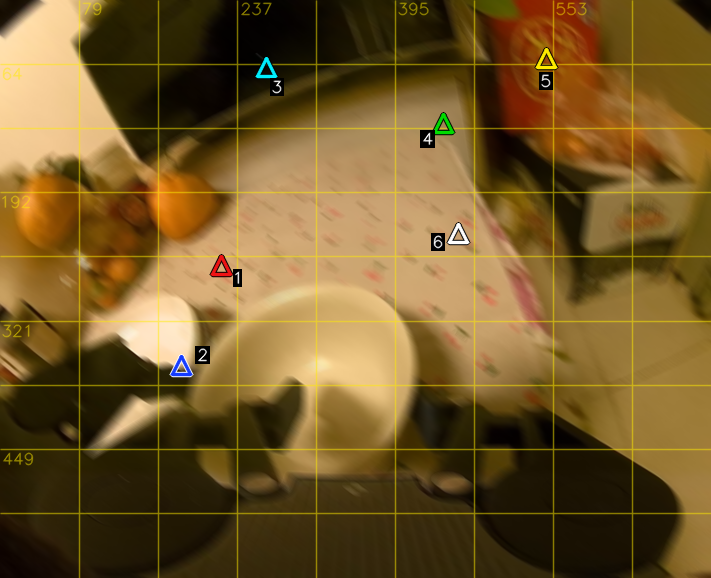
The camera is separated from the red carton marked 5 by 376 mm.
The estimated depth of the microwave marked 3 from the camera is 300 mm.
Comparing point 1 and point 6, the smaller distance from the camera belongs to point 6.
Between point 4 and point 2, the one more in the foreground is point 2.
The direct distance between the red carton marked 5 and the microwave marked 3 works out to 462 mm.
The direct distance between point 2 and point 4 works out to 440 mm.
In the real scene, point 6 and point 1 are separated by 247 mm, point to point.
